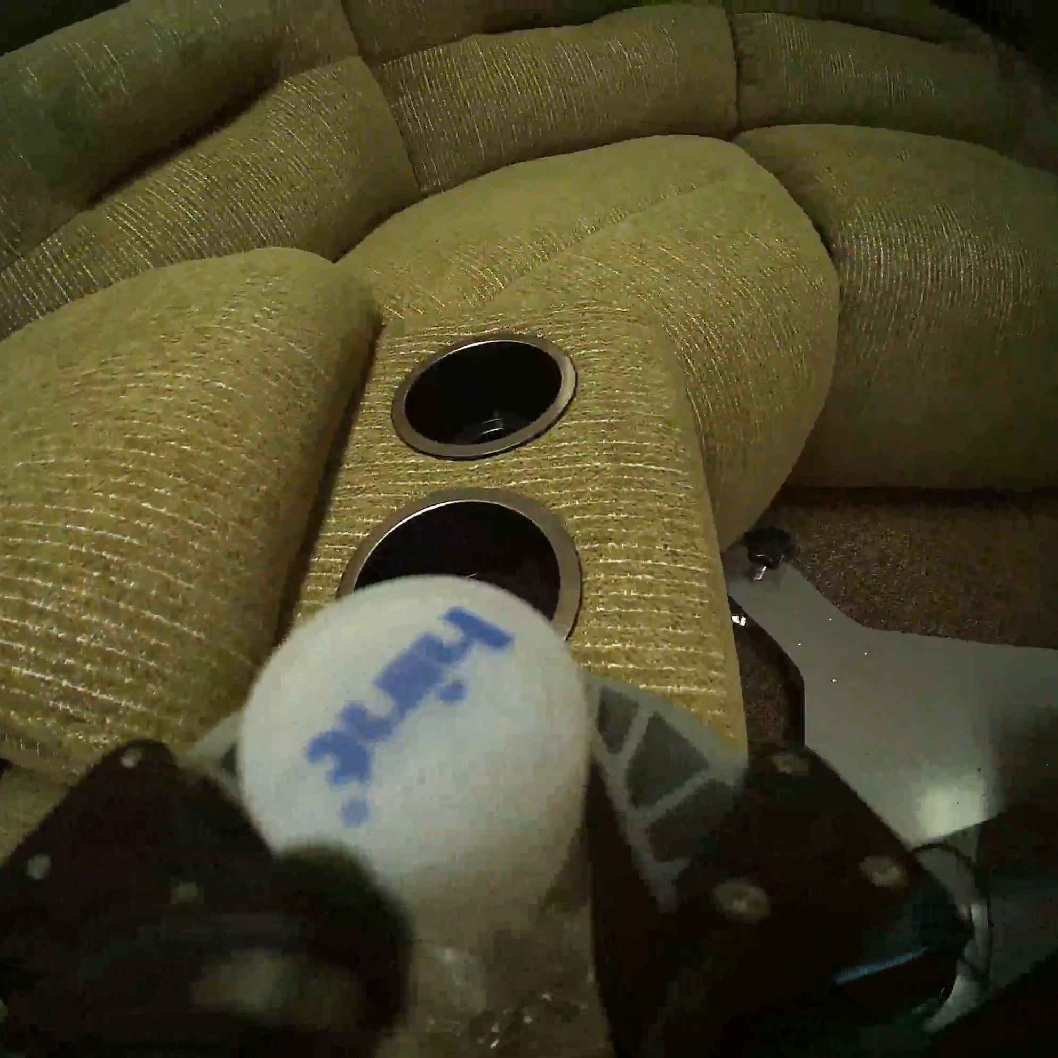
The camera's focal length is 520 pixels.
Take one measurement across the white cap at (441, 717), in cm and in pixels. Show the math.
True size ≈ 4.9 cm
Edge pixels: (360, 857), (513, 596)
Size in the image = √((513 − 360)² + (857 − 596)²) = 303 px
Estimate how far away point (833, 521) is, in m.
0.76
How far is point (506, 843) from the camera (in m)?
0.07
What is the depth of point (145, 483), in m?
0.19
